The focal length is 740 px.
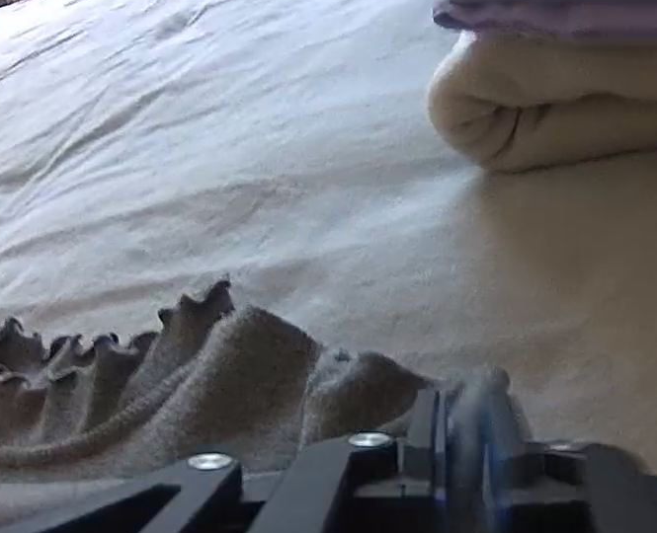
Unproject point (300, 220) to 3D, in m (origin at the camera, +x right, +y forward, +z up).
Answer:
(-0.012, 0.319, 0.020)

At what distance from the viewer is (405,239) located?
0.911ft

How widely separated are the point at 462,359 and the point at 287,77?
0.977 ft

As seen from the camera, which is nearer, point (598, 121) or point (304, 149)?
point (598, 121)

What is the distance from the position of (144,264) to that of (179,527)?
0.891 ft

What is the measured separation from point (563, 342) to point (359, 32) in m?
0.340

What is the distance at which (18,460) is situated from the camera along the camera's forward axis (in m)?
0.257

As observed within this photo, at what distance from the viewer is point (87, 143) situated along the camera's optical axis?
53.5cm

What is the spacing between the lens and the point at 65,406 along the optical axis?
0.271 metres

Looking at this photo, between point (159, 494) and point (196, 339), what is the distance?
0.177 metres

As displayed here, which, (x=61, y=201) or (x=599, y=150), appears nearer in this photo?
(x=599, y=150)

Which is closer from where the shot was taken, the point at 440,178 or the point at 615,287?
the point at 615,287

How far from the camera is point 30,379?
293 millimetres

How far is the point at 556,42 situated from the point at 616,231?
0.229ft

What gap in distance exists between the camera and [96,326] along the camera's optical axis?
1.034 feet

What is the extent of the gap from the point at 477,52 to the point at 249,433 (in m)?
0.157

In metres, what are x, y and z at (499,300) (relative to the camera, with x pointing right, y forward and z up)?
(0.054, 0.231, -0.011)

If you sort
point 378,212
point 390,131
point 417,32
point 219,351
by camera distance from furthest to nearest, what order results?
point 417,32 → point 390,131 → point 378,212 → point 219,351

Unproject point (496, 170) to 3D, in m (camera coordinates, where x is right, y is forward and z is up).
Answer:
(0.067, 0.289, 0.039)

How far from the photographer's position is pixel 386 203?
30.2cm

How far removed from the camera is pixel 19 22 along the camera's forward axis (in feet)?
4.632

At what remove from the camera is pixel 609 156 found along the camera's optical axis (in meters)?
0.268

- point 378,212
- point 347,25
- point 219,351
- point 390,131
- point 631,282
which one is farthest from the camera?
point 347,25
